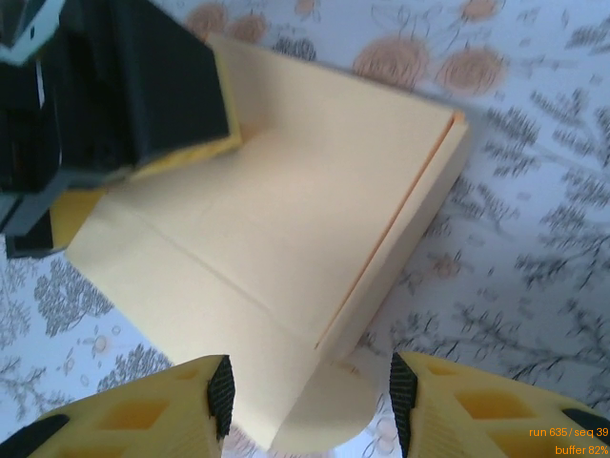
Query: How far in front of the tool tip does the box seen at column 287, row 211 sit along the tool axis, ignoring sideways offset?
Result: 7.0 centimetres
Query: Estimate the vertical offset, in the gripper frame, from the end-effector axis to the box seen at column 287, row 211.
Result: 1.4 centimetres up
